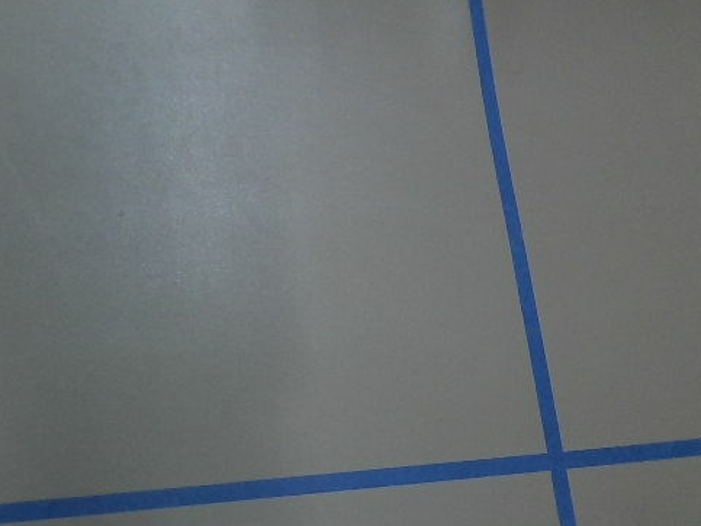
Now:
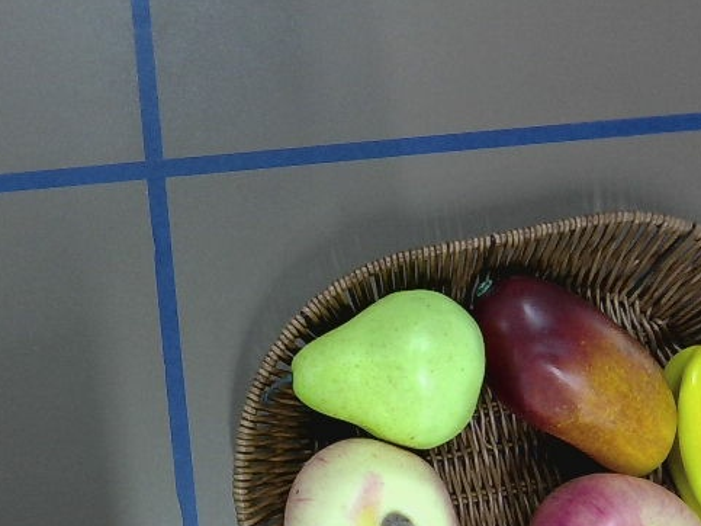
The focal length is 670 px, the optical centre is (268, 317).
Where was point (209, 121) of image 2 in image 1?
[602, 416]
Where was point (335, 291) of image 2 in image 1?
out of view
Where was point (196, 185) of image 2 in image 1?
[597, 477]
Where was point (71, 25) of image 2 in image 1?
[474, 325]
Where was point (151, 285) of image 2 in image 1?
out of view
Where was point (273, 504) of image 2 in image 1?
out of view
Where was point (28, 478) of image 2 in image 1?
out of view
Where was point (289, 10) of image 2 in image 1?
[656, 317]
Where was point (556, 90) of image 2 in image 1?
out of view
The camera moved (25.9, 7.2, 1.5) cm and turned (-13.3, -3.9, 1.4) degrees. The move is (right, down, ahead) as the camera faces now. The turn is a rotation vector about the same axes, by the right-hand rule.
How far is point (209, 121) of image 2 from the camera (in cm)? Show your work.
In image 1: (602, 416)
Lens distortion: small
With the camera's turn undone = (602, 416) rotated by (13.3, 3.9, -1.4) degrees = (659, 251)
Shift in x = 659 − 209 = 450 px
Pixels from centre = 659 − 268 = 391 px
Depth = (focal length × move right − pixels from centre × move ahead) / shift = (670 × 25.9 − 391 × 1.5) / 450 = (17353 − 586.5) / 450 = 16766.5 / 450 = 37.3 cm
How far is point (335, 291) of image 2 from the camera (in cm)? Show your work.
In image 1: out of view, so can't triangulate
Depth ≈ 33.4 cm
